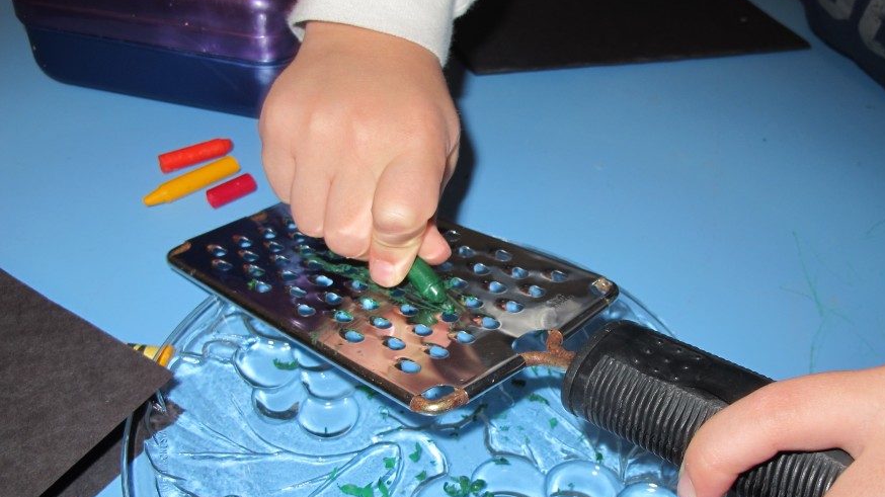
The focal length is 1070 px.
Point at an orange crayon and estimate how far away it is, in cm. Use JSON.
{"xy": [192, 181], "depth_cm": 48.1}
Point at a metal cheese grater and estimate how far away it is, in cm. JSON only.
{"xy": [490, 339], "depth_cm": 36.9}
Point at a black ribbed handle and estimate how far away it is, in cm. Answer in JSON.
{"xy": [680, 404], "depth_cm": 34.6}
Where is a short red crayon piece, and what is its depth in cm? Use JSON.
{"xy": [194, 154], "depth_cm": 49.4}
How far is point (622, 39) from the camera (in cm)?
60.9
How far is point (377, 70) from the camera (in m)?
0.419
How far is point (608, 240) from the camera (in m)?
0.484
